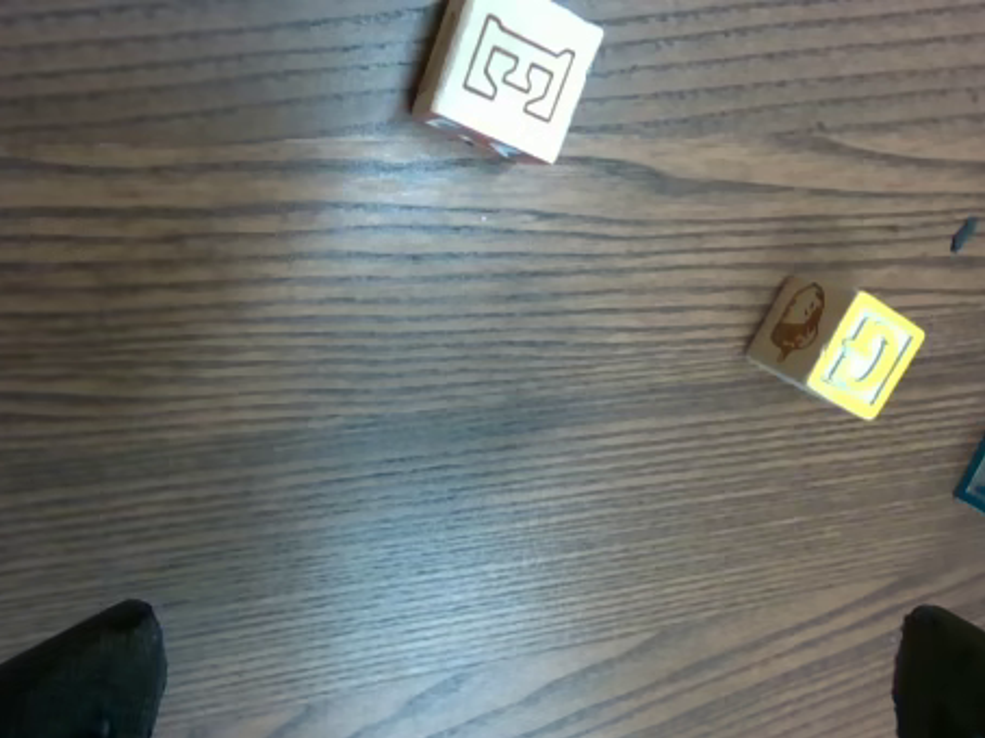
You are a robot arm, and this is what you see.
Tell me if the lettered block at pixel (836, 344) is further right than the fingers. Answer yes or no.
Yes
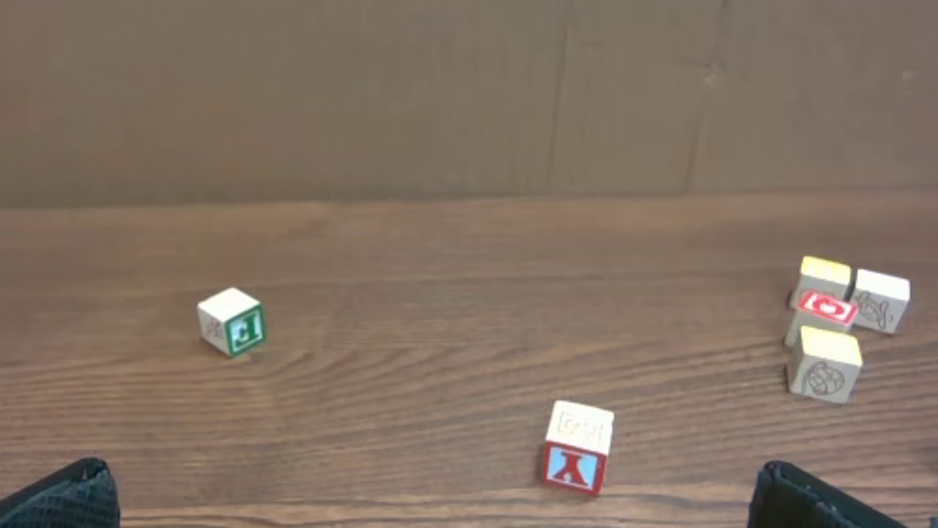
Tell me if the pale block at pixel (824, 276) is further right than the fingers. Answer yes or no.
Yes
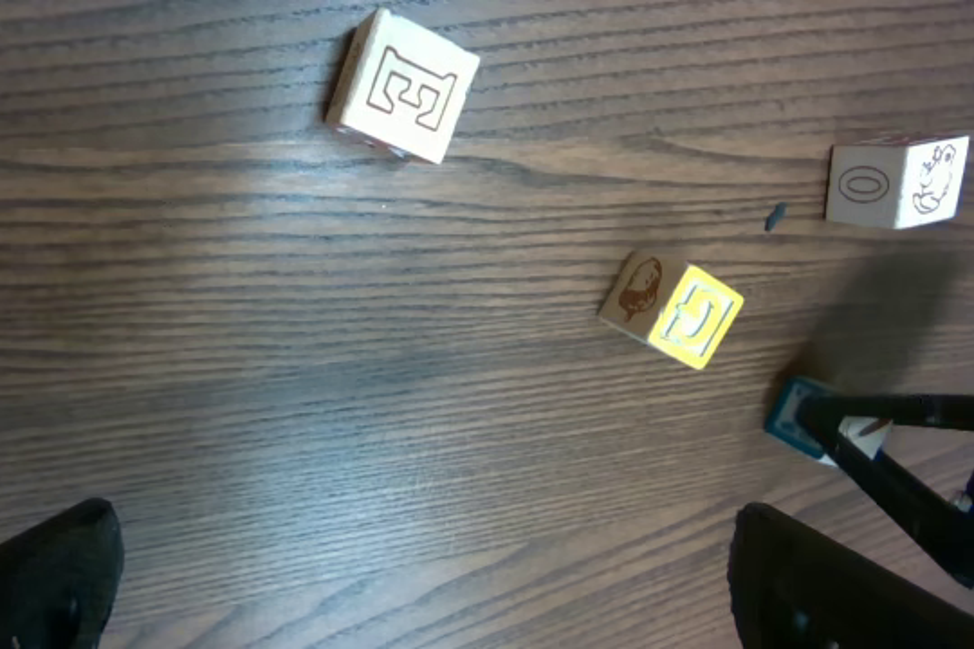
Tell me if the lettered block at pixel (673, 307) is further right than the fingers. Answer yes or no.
Yes
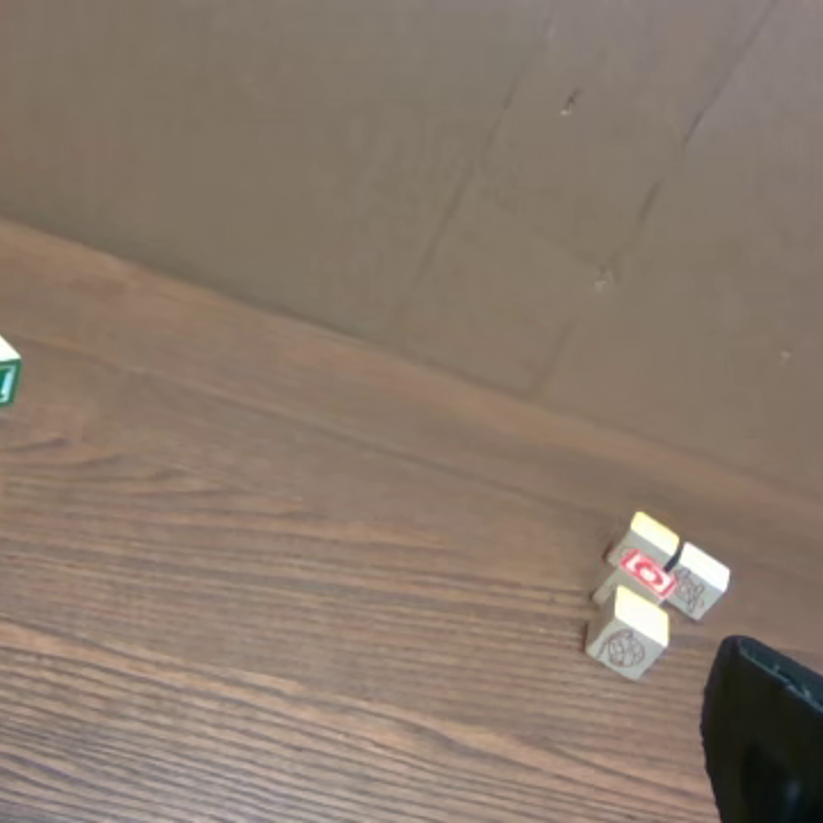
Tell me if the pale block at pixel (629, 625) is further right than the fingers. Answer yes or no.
Yes
